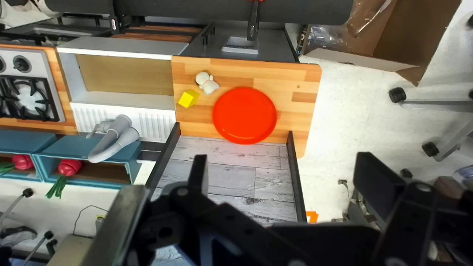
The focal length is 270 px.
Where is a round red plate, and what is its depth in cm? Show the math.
Pixel: (245, 115)
Endpoints: (212, 115), (277, 115)
Apparent size = 277 - 212 = 65 px
Actual size ≈ 18.3 cm
Distance from the camera = focal length · actual size / apparent size = 270 · 18.3 / 65 = 76.0 cm
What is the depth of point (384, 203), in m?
0.131
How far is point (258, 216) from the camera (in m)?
0.576
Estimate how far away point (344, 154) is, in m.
1.409
